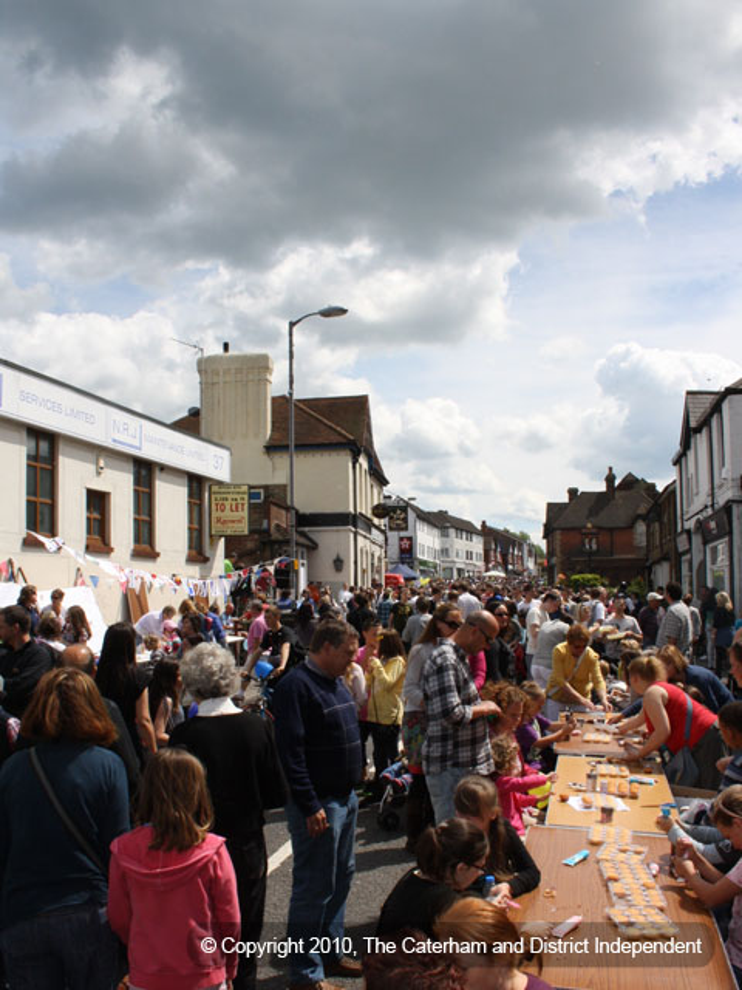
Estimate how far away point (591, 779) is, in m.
6.225
